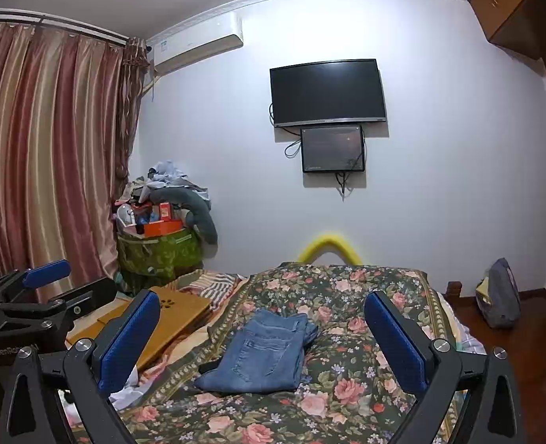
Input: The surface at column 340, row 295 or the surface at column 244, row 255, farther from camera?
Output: The surface at column 244, row 255 is further away.
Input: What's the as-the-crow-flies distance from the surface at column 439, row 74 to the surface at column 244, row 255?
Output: Around 1.94 metres.
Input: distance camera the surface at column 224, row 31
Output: Around 1.37 metres.
